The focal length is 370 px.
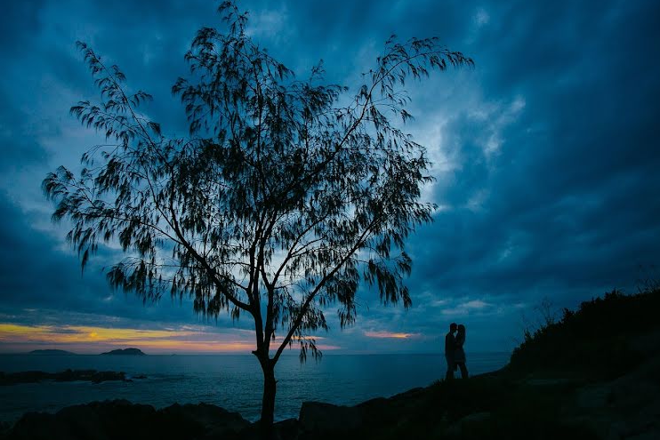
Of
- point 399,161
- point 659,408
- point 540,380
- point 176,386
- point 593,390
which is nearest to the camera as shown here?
point 659,408

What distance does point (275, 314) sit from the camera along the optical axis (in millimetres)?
12213

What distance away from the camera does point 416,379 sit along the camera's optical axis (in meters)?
68.8

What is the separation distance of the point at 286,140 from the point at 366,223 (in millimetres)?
3814

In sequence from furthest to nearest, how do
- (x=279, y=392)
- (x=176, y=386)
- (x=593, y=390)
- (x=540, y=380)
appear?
(x=176, y=386), (x=279, y=392), (x=540, y=380), (x=593, y=390)

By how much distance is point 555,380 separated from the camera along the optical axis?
31.7 ft

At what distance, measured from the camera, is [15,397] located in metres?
44.5

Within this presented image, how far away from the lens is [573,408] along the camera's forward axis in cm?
726

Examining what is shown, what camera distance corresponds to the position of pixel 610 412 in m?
6.54

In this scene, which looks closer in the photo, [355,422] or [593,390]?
[593,390]

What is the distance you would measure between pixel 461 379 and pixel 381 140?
7772 millimetres

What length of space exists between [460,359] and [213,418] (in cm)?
1315

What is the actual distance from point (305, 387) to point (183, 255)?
50.0m

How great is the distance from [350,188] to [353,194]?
0.23 meters

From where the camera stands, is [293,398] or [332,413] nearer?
[332,413]

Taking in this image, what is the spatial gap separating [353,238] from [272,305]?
3.56 m

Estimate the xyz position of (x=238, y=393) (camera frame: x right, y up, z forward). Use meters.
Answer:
(-12.70, -23.97, 49.22)

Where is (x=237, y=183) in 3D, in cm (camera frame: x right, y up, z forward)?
(-299, 118, 1169)

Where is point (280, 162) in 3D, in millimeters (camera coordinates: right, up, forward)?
(-1647, 1902, 12003)

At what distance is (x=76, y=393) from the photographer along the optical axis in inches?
1970

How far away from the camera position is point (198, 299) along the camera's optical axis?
37.4ft

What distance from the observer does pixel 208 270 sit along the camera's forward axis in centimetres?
1151

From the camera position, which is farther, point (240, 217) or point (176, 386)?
point (176, 386)
